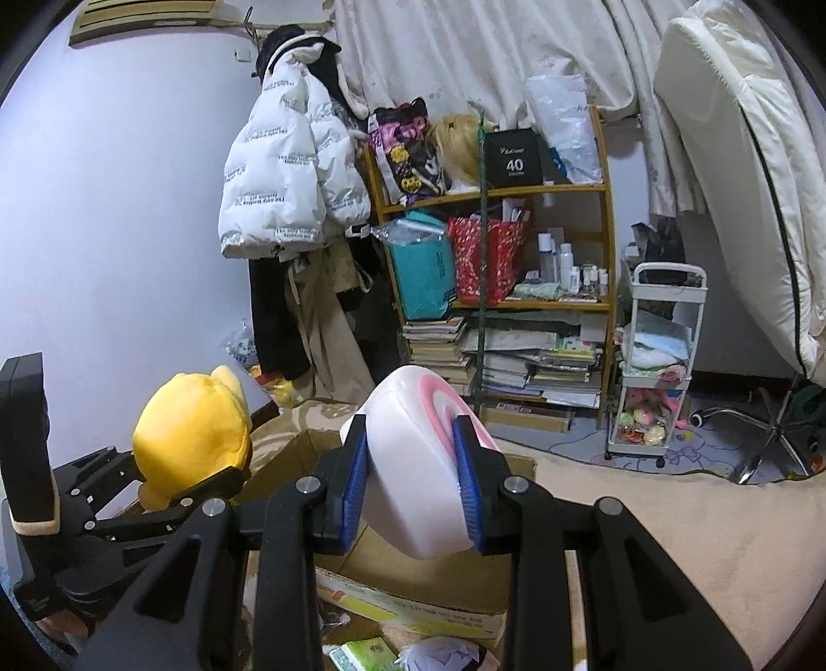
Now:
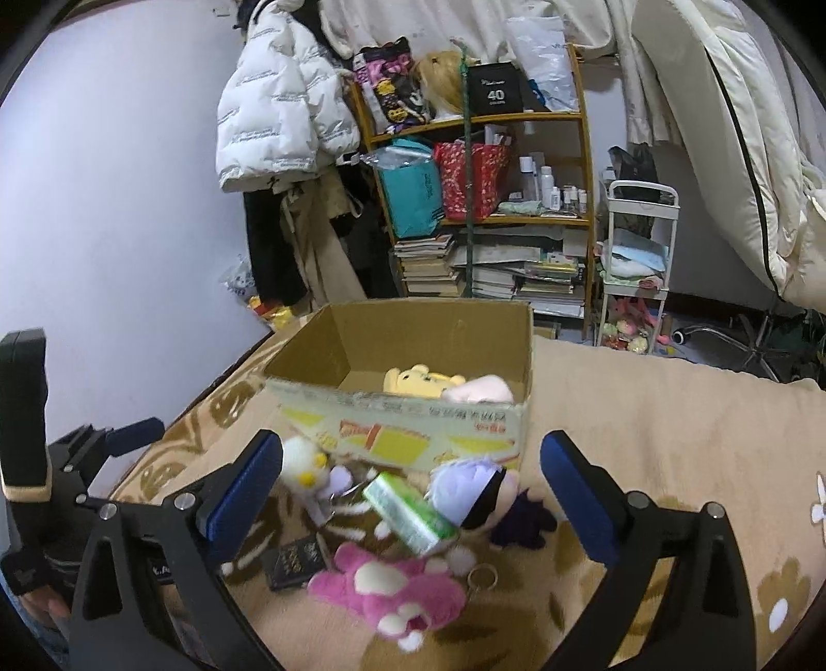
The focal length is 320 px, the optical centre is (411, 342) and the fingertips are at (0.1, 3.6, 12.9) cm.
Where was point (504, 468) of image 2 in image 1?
[482, 652]
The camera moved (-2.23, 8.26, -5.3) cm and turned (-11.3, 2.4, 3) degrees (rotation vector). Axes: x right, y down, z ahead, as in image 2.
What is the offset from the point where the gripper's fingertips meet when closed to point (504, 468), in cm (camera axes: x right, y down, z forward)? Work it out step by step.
In image 1: (482, 652)
Lens distortion: too large to triangulate
Estimated depth ≈ 23.3 cm
Right of the camera ≈ 7.4 cm
Down from the camera ≈ 10.1 cm
Offset = (right, down, depth) − fingertips = (7.4, 10.1, 23.3) − (0.1, 3.6, 12.9) = (7.3, 6.5, 10.4) cm
Would the fingertips close on that exact spot? no
